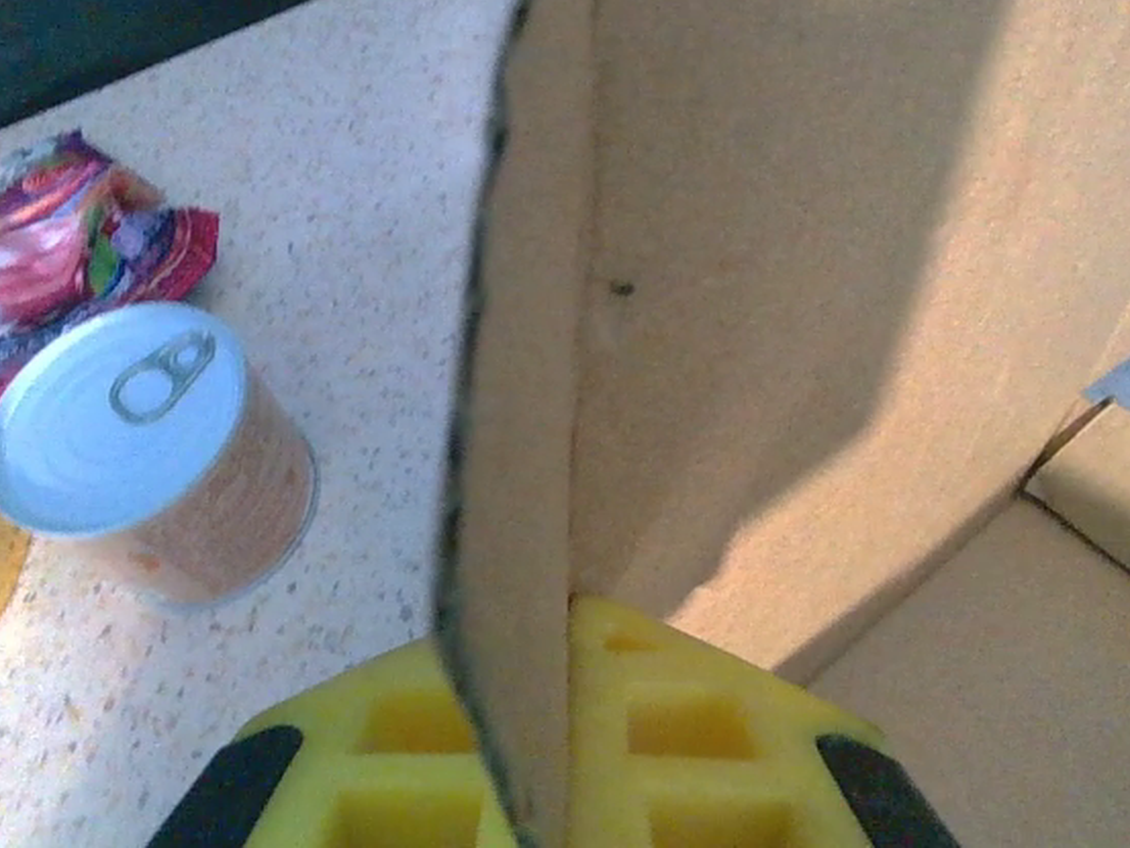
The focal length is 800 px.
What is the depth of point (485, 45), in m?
0.41
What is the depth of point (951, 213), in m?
0.11
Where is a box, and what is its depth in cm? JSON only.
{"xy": [838, 203], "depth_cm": 9.0}
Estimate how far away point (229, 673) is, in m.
0.24
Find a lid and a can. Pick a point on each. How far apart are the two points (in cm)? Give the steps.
Lid: pixel (125, 407), depth ~ 22.4 cm
Can: pixel (139, 444), depth ~ 21.6 cm
Offset in the image plane ~ 1.3 cm
Depth offset = 22.4 - 21.6 = 0.8 cm
Distance = sqrt(offset in the image plane**2 + depth offset**2) = sqrt(1.3**2 + 0.8**2) = 1.5 cm
